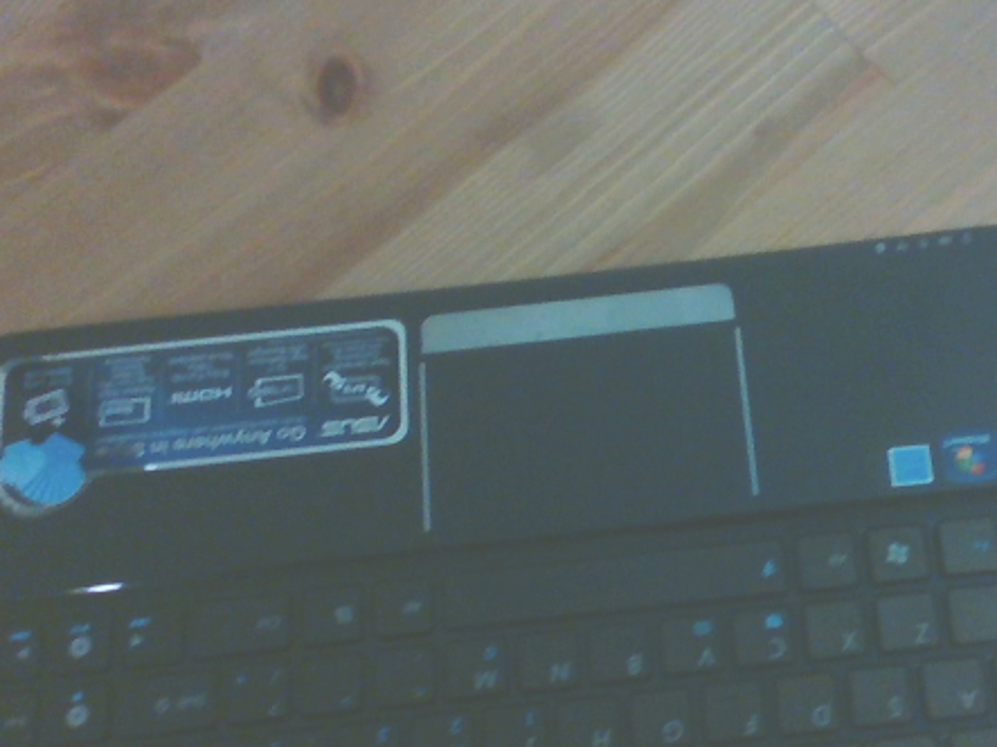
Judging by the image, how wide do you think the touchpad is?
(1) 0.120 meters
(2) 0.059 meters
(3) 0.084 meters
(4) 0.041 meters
(3) 0.084 meters
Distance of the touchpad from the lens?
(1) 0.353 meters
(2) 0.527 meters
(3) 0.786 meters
(1) 0.353 meters
